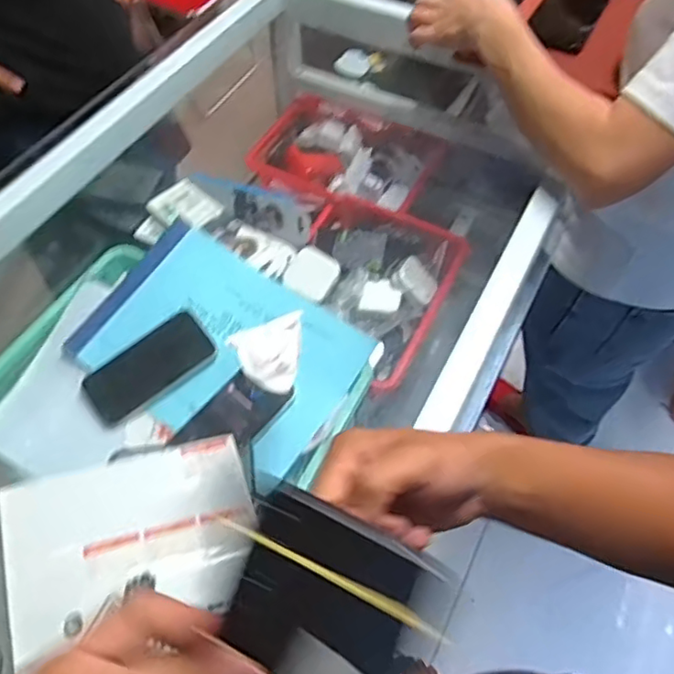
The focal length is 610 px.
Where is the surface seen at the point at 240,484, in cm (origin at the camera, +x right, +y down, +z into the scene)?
(-9.6, 14.7, 60.7)

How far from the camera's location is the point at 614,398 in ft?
3.168

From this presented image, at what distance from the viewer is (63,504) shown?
1.829ft

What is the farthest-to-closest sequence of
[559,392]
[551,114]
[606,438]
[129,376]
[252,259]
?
[606,438] > [559,392] > [252,259] > [129,376] > [551,114]

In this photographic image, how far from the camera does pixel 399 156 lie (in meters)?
0.970

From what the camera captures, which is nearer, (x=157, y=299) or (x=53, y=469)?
(x=53, y=469)

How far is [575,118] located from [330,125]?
0.520 m

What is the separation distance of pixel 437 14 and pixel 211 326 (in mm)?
439

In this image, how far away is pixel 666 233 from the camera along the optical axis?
72.3 cm

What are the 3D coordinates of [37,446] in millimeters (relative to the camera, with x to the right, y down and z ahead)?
(-319, 116, 648)

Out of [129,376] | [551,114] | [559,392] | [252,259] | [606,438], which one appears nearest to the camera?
[551,114]

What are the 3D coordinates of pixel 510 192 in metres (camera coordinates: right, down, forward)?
(0.259, -0.216, 0.911)

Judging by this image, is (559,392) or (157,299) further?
(559,392)

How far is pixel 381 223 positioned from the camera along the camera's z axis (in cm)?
84.4

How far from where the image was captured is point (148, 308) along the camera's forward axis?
0.716 metres

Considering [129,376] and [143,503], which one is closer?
[143,503]

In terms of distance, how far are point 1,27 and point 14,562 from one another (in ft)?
2.223

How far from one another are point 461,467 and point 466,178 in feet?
2.292

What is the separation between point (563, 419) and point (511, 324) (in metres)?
0.554

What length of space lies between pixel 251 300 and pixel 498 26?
39.5cm

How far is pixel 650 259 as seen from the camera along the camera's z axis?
0.766m

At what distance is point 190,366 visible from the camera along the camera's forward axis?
2.318 feet

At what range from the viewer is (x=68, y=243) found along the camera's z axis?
78.4cm
